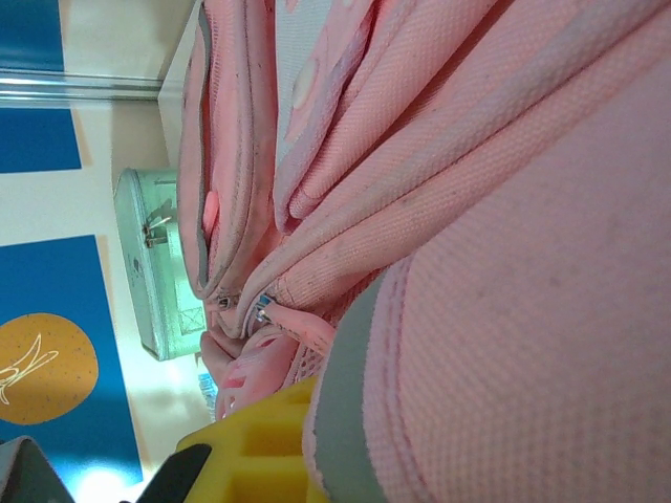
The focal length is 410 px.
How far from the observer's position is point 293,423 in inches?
2.78

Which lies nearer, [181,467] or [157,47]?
[181,467]

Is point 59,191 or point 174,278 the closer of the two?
point 174,278

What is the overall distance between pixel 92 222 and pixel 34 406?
0.287m

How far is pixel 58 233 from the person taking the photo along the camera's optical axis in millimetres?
637

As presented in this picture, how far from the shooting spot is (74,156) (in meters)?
0.658

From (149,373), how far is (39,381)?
15.2 centimetres

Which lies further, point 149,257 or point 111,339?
point 111,339

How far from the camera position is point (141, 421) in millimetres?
674

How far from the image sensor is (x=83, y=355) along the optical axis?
2.100 feet

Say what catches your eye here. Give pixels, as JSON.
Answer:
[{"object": "pink cloth", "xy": [503, 263]}]

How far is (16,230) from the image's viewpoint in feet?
2.000

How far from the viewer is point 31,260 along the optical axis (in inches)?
24.27

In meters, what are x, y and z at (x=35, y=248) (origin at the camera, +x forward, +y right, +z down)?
(0.620, -0.454, -0.004)

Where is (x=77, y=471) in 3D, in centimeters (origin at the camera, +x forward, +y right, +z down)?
(62.2, -39.1, 33.5)

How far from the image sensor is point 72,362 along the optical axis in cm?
63.2

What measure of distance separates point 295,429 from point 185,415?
73.4 centimetres

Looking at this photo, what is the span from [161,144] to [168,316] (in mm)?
372
